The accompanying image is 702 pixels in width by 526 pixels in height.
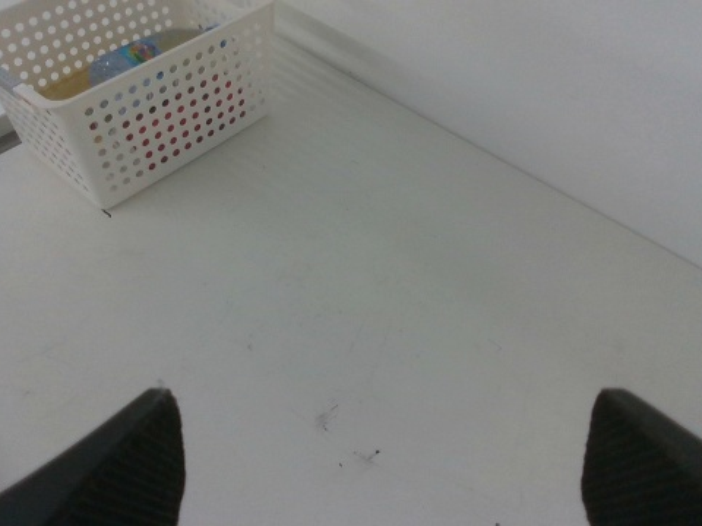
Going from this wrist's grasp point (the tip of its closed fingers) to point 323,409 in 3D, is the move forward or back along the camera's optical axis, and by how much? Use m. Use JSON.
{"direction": "forward", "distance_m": 0.420}

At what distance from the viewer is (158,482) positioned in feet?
0.346

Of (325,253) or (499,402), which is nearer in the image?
(499,402)

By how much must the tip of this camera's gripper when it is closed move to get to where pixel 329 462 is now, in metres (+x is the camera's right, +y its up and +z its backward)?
(-0.022, -0.121, -0.391)

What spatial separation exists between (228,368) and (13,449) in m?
0.173

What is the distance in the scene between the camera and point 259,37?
0.676m

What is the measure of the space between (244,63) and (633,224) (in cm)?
43.2

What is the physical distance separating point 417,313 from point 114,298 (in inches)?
10.93

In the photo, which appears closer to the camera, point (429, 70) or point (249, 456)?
point (249, 456)

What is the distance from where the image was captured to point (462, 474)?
509mm

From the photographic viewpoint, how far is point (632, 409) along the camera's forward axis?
0.105 m

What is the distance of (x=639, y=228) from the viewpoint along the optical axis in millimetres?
681

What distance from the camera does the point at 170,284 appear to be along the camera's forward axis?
61.7 cm

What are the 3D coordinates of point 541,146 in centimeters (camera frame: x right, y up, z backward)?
(20.1, 12.3, -70.3)

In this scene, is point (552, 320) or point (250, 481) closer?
point (250, 481)

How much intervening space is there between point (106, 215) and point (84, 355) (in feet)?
0.551

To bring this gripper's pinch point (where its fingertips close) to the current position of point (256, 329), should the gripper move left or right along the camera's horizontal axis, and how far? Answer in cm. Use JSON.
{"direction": "left", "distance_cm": 8.9}

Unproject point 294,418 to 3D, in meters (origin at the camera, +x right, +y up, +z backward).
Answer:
(-0.046, -0.126, -0.532)

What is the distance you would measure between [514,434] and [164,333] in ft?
1.012

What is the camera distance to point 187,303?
0.603 meters

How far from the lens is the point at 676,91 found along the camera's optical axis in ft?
1.880

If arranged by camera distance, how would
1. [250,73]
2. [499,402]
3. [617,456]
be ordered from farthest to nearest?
[250,73] → [499,402] → [617,456]

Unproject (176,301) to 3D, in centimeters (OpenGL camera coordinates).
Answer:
(-16.0, -3.6, -60.4)

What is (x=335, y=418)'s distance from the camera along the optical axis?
0.534 metres

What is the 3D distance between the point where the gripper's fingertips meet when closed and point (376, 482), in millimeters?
405

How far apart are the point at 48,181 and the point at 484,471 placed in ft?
1.722

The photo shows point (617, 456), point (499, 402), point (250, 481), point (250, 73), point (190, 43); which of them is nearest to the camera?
point (617, 456)
